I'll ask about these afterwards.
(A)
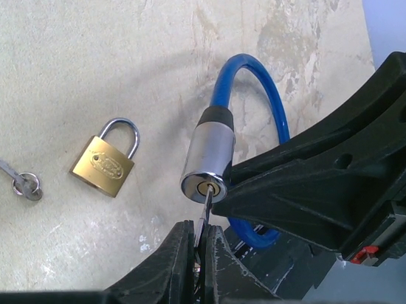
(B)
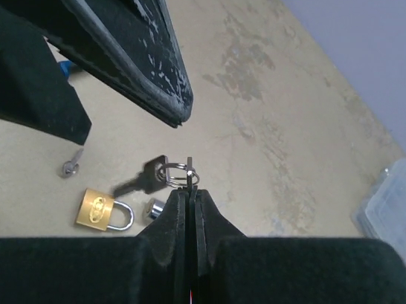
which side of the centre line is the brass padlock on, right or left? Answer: left
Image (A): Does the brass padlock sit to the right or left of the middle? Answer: left
